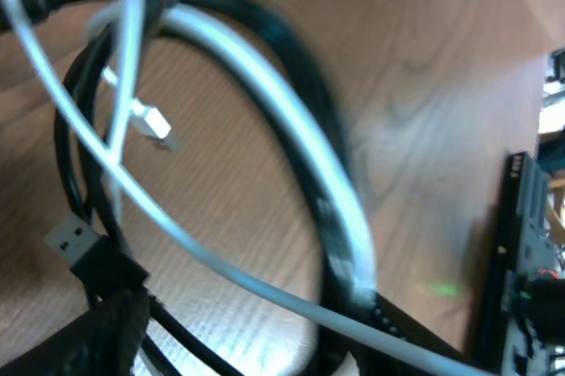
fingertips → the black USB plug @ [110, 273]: 4.2 centimeters
